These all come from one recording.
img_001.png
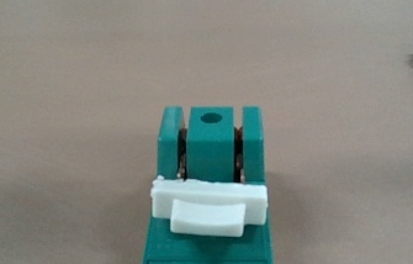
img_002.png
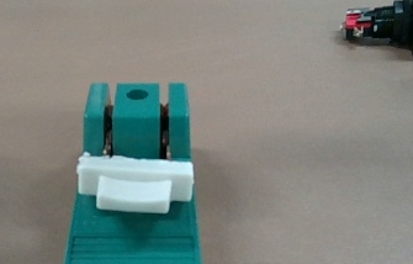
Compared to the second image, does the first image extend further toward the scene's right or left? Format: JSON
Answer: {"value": "left"}
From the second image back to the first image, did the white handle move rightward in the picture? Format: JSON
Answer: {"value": "yes"}
